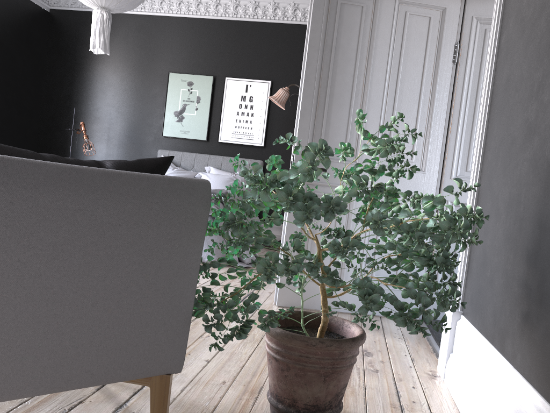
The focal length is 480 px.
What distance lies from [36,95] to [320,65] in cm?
672

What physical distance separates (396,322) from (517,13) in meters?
1.52

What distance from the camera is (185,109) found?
25.9 feet

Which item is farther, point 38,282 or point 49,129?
point 49,129

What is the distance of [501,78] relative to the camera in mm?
2101

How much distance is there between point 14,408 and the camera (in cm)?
154

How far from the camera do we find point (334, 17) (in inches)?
130

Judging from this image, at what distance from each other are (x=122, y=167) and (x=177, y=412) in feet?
2.91

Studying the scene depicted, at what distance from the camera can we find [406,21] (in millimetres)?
3344

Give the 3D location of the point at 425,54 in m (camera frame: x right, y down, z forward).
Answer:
(1.07, -1.15, 3.38)

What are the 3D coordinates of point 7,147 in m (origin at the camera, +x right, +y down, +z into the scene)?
(-0.64, -0.16, 1.13)

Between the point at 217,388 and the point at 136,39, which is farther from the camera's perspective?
the point at 136,39

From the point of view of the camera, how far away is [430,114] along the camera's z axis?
11.2ft

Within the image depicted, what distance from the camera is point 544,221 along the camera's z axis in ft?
4.71

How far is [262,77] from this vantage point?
7.72 meters

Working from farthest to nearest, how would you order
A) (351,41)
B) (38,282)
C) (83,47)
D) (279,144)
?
1. (83,47)
2. (279,144)
3. (351,41)
4. (38,282)

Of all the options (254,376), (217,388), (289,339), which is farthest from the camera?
(254,376)

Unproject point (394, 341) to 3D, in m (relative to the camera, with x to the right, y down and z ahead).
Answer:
(0.72, 0.75, 2.85)

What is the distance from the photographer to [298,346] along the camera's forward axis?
5.08 ft

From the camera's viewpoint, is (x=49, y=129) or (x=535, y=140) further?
(x=49, y=129)

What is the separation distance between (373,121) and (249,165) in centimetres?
442

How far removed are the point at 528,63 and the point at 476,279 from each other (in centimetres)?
91

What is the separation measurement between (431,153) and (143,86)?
5989mm
